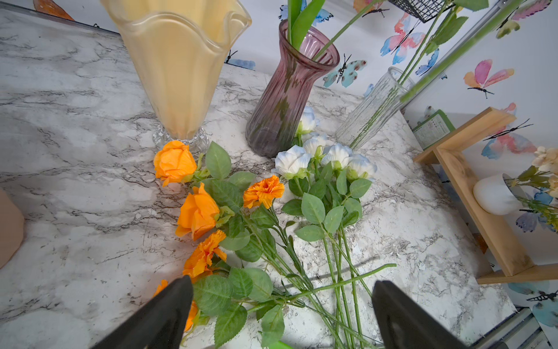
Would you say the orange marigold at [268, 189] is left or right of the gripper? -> left
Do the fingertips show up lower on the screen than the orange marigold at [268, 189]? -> yes
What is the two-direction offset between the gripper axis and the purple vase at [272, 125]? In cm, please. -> 1.7 centimetres left and 0.5 centimetres up
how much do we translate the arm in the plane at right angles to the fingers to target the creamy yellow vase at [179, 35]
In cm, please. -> 9.2 centimetres left and 11.5 centimetres up
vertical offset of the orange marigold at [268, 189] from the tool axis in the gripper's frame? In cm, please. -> 6.5 centimetres down
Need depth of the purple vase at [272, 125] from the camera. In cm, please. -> 36.3 centimetres
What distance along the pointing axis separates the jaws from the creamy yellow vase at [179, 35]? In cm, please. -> 14.9 centimetres
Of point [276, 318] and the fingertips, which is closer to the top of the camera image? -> the fingertips
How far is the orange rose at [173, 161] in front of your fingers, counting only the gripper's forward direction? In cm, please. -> 21.0 centimetres
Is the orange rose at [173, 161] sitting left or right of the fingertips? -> left
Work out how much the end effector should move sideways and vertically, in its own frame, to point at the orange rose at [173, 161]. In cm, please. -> 16.3 centimetres left and 2.4 centimetres down
